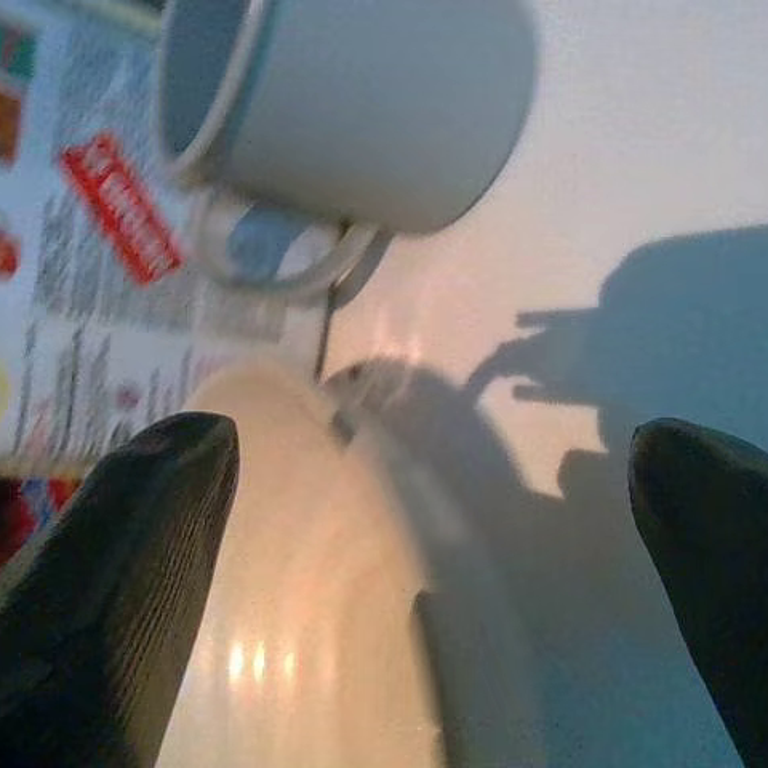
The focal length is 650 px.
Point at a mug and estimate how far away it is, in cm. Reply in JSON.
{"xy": [367, 112], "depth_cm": 14.4}
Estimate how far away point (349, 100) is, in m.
0.140
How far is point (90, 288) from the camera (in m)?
0.180
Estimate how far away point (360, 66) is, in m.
0.137
